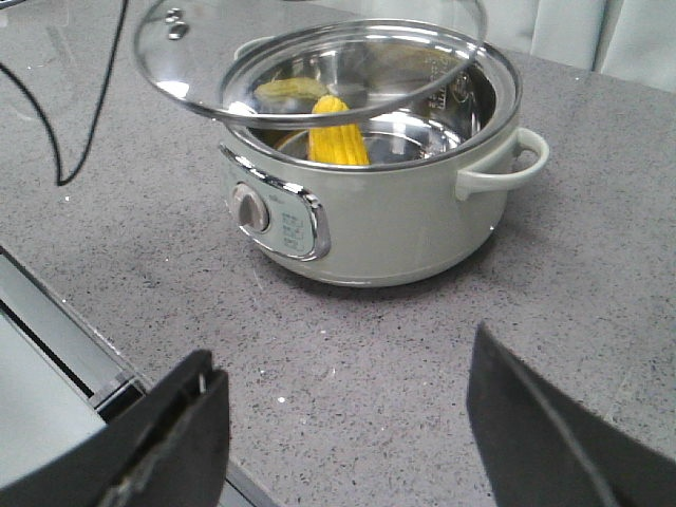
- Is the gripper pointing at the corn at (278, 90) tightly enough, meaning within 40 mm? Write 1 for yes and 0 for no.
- 0
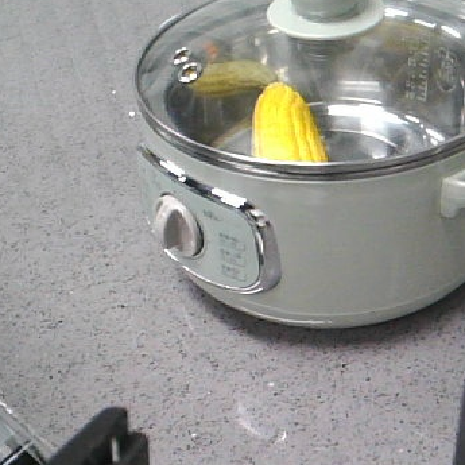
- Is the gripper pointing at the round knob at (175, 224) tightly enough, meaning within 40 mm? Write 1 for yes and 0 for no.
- 0
